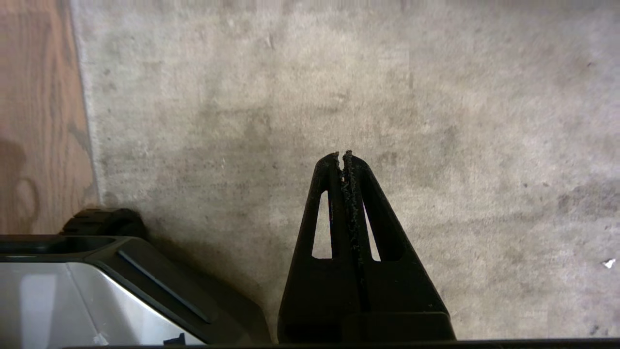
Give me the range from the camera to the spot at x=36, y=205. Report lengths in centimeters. The depth is 53.2 cm.
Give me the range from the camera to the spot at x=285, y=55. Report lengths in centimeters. The depth is 50.5 cm.
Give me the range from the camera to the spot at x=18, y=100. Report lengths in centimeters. The depth is 51.5 cm.
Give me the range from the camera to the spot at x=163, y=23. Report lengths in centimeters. The depth is 49.8 cm.
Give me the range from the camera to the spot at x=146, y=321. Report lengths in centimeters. The depth is 29.6 cm.
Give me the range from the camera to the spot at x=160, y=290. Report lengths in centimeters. The depth is 31.6 cm.
